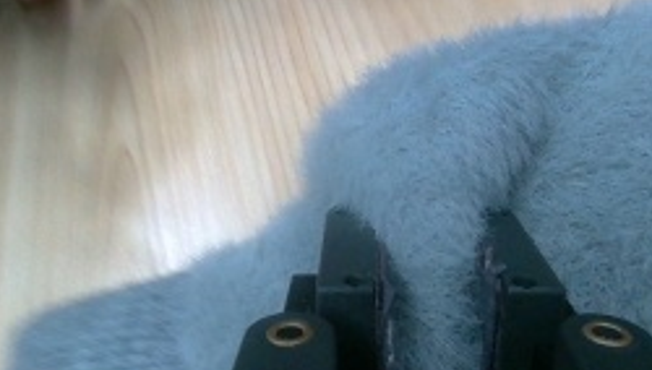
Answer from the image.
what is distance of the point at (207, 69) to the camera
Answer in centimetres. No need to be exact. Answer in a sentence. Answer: Its depth is about 24 cm.
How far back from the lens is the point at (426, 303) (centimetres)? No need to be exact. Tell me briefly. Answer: Around 9 cm.
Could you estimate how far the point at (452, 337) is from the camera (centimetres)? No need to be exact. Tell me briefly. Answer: About 9 cm.
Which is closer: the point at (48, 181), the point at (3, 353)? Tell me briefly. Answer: The point at (3, 353), I think.
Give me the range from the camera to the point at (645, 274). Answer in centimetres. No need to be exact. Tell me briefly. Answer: Roughly 9 cm.
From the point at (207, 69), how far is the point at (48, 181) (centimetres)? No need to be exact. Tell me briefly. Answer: Around 8 cm.
